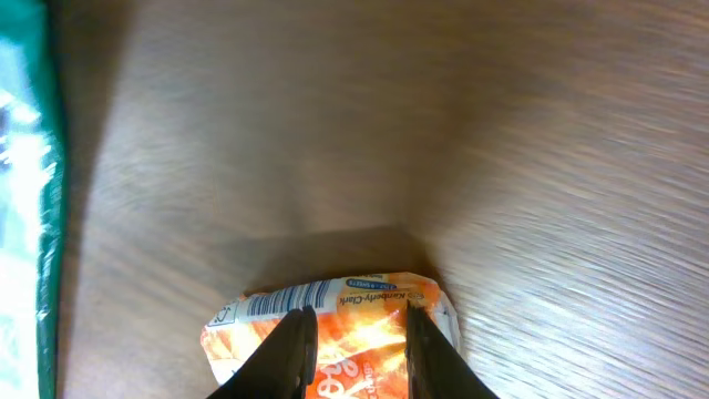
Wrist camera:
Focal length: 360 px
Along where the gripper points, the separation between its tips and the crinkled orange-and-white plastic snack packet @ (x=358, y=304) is 0.2 in.
